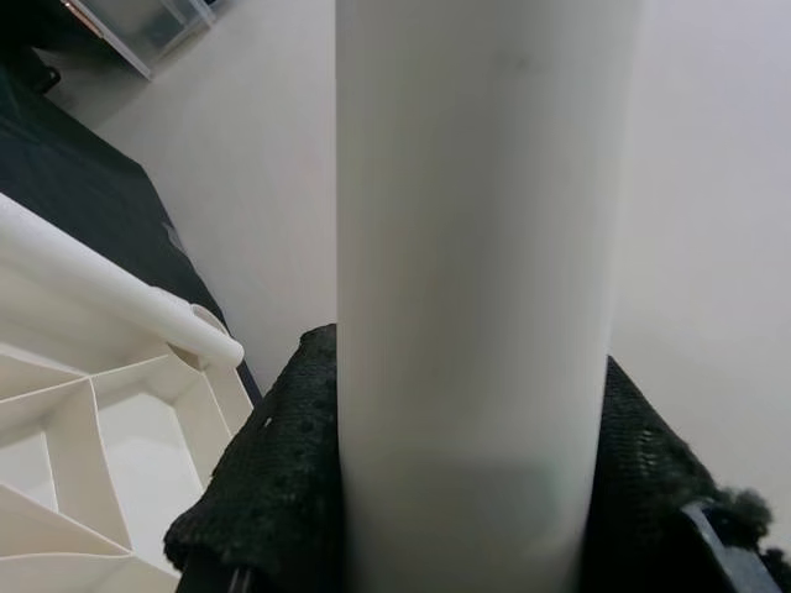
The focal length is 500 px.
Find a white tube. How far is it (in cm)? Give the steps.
Position in the image: (482, 108)
Edges: (339, 296), (609, 296)
Apparent size = 609 - 339 = 270 px
Actual size ≈ 3.2 cm
Distance = focal length · actual size / apparent size = 500 · 3.2 / 270 = 5.9 cm
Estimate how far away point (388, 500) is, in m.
0.06
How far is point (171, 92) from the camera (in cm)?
76.2
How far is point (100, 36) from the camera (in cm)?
71.3
